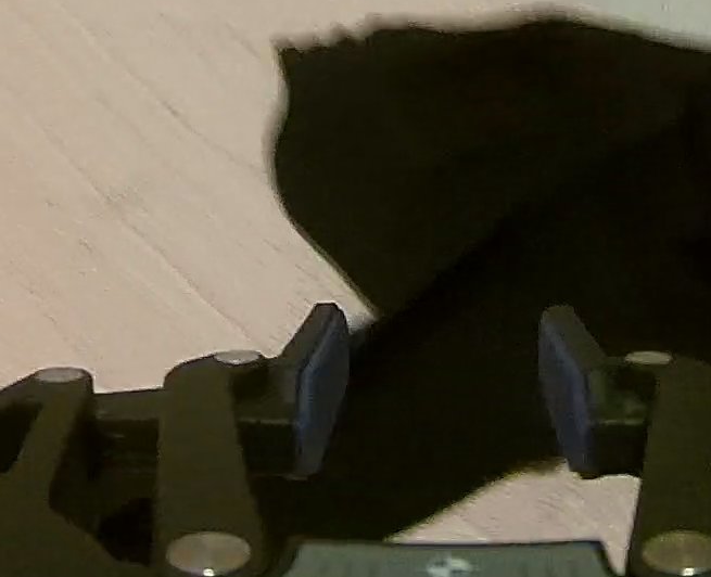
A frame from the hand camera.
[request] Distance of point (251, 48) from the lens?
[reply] ~19.5 inches.
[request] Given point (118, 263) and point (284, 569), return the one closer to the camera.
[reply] Point (284, 569).
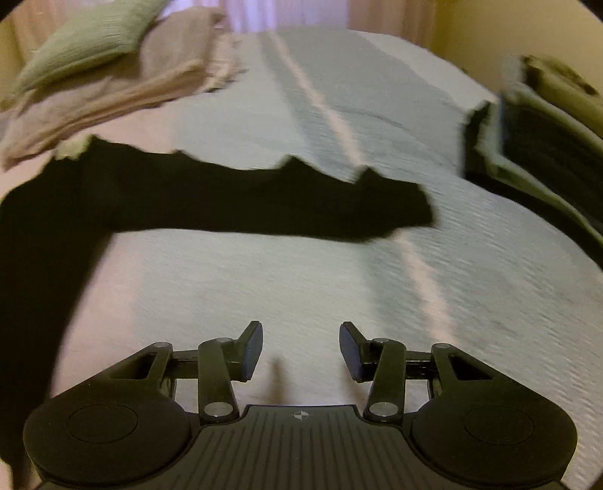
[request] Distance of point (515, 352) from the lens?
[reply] ~7.8 inches.
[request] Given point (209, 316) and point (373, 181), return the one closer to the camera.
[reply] Point (209, 316).
